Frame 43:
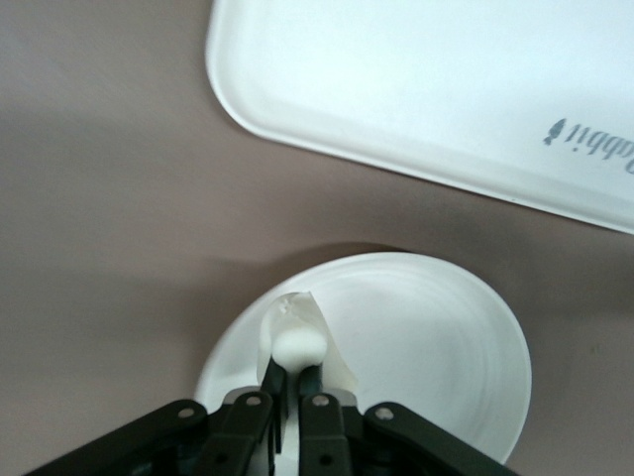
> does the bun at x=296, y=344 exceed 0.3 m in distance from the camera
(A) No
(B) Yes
(A)
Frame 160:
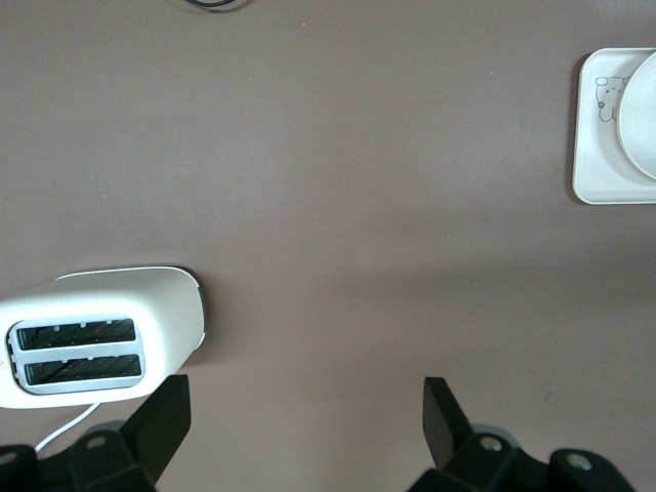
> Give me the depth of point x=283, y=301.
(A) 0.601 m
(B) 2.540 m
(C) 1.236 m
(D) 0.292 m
(A)
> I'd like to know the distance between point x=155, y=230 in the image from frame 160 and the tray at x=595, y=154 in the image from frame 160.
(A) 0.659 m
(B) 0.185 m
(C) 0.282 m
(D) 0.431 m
(A)
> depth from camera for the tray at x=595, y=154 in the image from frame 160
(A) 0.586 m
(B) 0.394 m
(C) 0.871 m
(A)
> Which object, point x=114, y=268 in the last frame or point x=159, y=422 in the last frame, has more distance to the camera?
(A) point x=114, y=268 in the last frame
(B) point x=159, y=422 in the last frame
(A)
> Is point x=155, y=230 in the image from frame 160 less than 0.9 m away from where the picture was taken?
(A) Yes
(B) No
(A)
